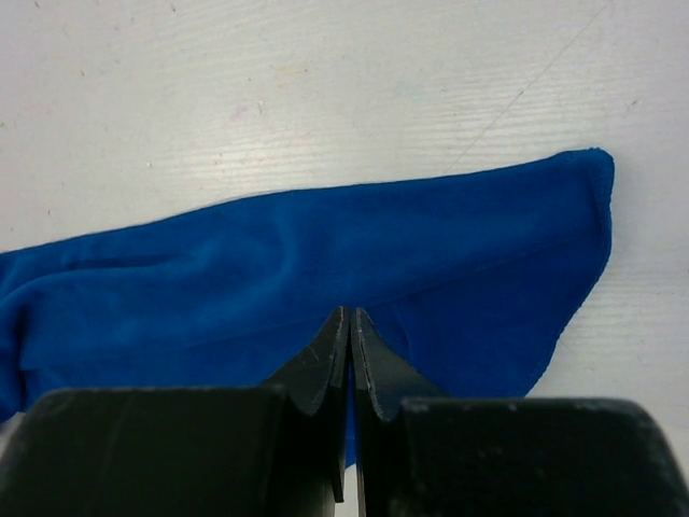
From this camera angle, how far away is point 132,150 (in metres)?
0.274

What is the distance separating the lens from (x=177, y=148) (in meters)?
0.263

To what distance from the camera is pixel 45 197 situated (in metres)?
0.305

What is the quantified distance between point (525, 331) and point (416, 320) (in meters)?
0.056

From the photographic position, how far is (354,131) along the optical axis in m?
0.228

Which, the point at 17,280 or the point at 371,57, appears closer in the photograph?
the point at 371,57

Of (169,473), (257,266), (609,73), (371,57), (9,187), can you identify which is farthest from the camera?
(9,187)

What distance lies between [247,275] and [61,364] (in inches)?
7.29

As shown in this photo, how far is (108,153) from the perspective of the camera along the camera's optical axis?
28.0cm

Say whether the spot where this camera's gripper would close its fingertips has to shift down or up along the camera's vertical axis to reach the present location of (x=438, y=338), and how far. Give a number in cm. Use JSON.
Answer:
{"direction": "down", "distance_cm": 2.2}

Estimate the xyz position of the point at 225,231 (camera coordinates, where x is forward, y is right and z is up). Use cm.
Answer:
(25.9, -7.8, 2.1)

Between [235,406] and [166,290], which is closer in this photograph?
[235,406]

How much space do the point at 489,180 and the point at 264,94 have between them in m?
0.133

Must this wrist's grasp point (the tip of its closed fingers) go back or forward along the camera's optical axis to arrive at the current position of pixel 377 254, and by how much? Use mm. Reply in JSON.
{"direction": "forward", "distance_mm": 75}

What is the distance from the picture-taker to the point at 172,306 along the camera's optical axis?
0.273 metres

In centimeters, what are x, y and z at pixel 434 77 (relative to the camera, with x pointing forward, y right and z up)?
(21.1, 4.1, 9.4)

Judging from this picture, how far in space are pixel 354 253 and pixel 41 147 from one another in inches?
9.63

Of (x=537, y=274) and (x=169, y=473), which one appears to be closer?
(x=169, y=473)

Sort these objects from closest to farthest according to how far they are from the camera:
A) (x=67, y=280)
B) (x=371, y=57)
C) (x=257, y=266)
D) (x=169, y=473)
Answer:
(x=169, y=473) → (x=371, y=57) → (x=257, y=266) → (x=67, y=280)

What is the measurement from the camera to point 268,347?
10.32 inches

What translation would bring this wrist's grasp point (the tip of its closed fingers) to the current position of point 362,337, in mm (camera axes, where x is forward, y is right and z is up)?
(-39, 4, -1)

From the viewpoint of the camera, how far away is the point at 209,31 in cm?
24.1

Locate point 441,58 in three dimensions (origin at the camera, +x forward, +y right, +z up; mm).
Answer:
(208, 44, 102)

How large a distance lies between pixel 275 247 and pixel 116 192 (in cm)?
12.6

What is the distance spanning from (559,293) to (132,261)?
0.262 m

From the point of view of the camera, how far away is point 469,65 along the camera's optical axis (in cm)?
20.5

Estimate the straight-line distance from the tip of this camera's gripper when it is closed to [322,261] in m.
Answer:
0.087
